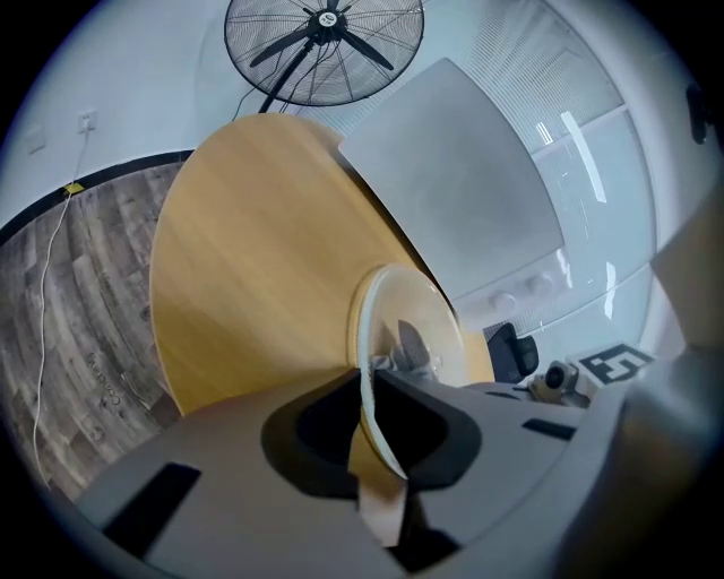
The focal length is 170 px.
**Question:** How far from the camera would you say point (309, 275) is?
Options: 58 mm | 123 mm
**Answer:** 123 mm

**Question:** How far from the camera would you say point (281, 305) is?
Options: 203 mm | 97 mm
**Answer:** 97 mm

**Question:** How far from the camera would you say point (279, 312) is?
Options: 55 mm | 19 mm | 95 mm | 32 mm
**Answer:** 95 mm

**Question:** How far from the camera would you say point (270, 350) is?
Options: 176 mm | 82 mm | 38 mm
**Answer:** 82 mm

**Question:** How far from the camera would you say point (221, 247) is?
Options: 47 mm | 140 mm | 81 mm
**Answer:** 81 mm

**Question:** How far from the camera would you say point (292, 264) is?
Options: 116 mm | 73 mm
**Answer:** 116 mm

